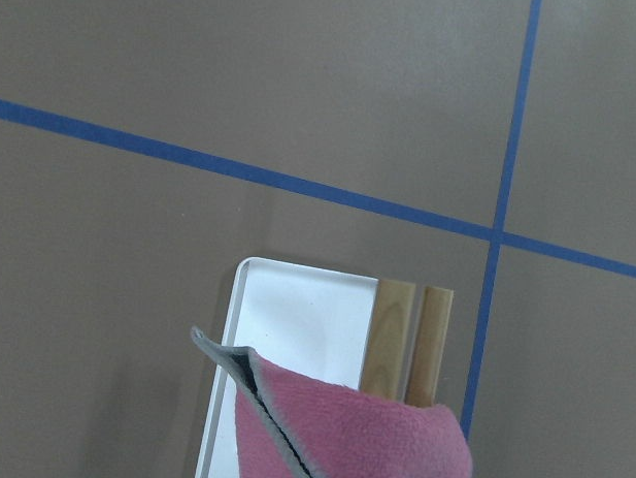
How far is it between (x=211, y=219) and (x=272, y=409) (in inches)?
6.15

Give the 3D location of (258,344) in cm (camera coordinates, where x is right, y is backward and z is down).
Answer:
(-3.7, -29.6, 6.5)

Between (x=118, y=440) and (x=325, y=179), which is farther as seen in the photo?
(x=325, y=179)

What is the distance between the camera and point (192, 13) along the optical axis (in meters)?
0.284

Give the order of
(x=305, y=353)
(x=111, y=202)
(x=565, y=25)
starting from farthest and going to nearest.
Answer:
(x=565, y=25)
(x=305, y=353)
(x=111, y=202)

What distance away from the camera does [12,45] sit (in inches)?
9.85

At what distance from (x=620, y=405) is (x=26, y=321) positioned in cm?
46.2

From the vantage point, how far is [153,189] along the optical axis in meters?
0.276

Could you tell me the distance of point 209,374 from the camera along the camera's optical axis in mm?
288

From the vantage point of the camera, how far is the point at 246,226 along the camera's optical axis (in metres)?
0.296

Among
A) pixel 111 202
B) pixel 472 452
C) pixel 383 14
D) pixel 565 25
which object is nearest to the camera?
pixel 111 202

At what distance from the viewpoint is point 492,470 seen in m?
0.367

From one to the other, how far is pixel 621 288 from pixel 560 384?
4.07 inches

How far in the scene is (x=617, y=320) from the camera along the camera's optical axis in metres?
0.416

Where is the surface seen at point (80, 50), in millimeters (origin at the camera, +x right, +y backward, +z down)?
(-130, -262, -103)

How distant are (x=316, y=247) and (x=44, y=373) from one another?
171 mm

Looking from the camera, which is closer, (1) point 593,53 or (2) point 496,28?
(2) point 496,28

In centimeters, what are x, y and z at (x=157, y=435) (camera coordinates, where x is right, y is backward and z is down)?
(-9.3, -27.7, 11.4)

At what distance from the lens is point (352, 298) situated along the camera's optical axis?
1.050ft

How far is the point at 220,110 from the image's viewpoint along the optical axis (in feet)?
0.950

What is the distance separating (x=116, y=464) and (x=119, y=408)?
32 millimetres

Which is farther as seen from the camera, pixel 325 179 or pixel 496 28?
pixel 496 28

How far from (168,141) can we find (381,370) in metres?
0.181
